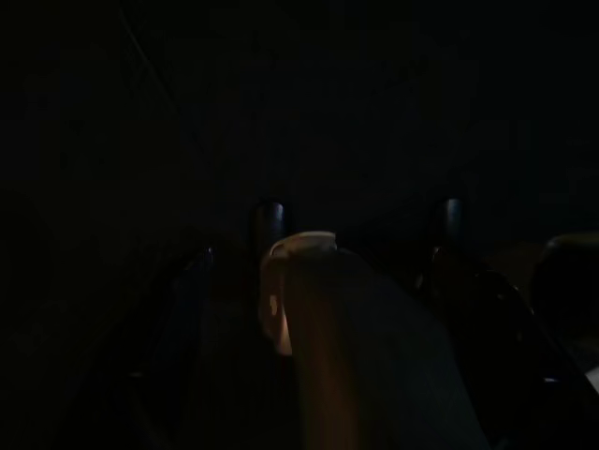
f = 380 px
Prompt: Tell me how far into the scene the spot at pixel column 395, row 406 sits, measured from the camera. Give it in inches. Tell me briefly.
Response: About 4.0 inches from the camera.

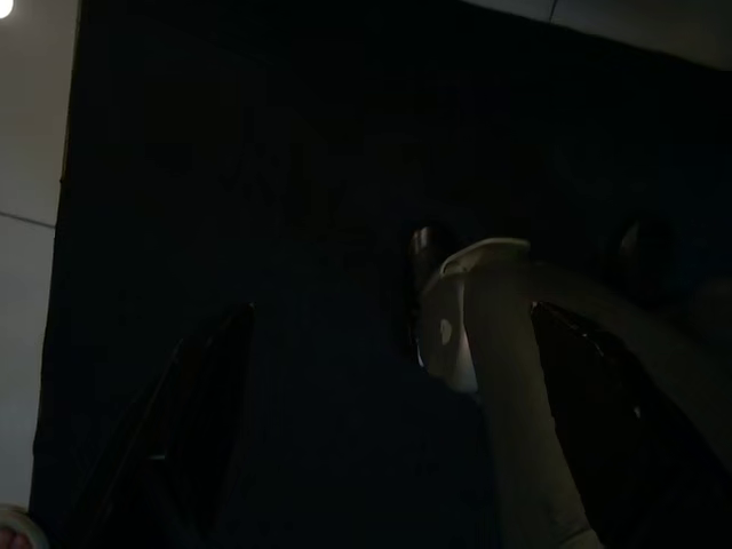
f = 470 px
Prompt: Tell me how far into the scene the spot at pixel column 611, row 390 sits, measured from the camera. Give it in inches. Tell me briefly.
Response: About 3.1 inches from the camera.

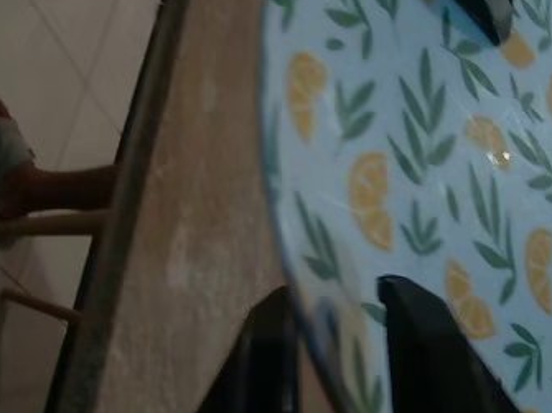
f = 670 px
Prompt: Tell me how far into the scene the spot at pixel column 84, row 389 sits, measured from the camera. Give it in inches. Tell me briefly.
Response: About 8.9 inches from the camera.

